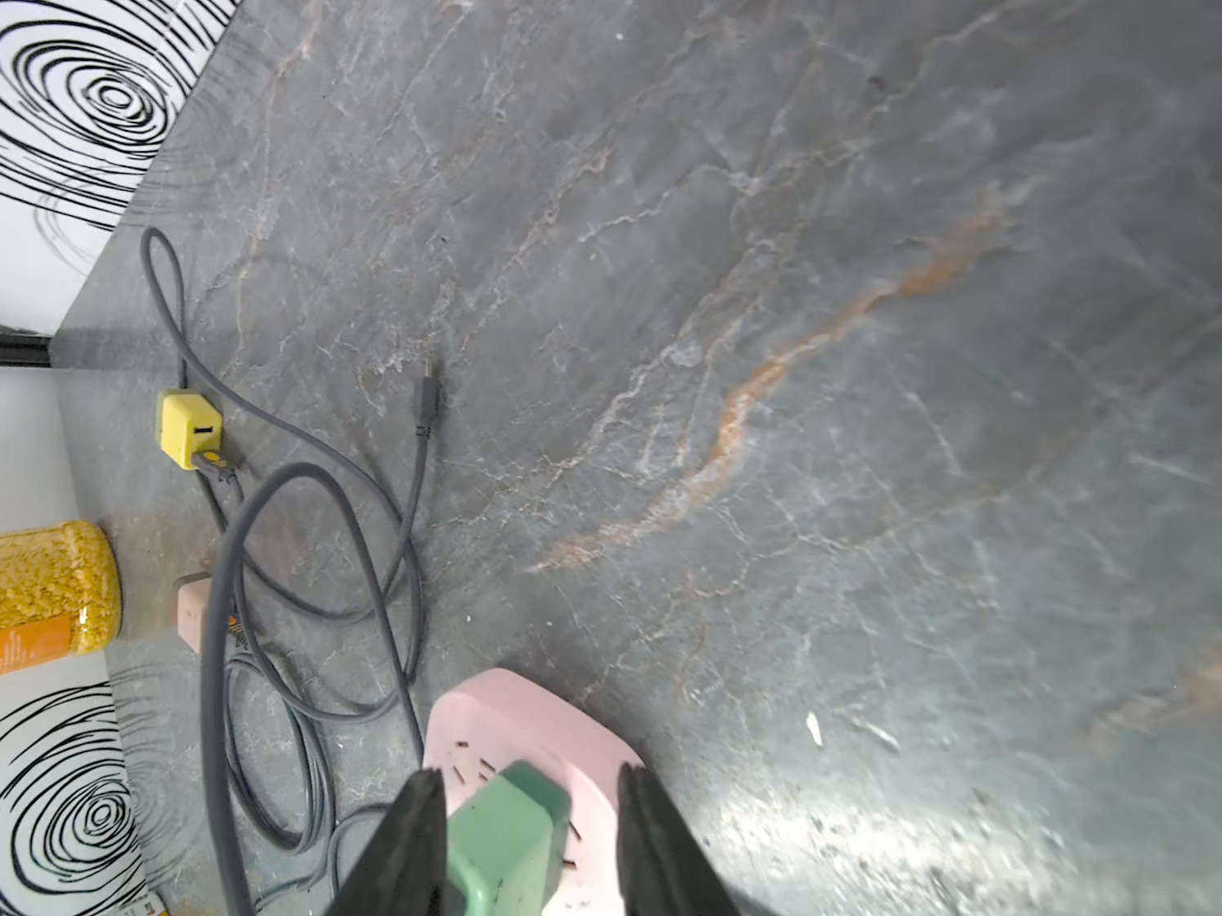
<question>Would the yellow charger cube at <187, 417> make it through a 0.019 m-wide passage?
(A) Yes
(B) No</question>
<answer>B</answer>
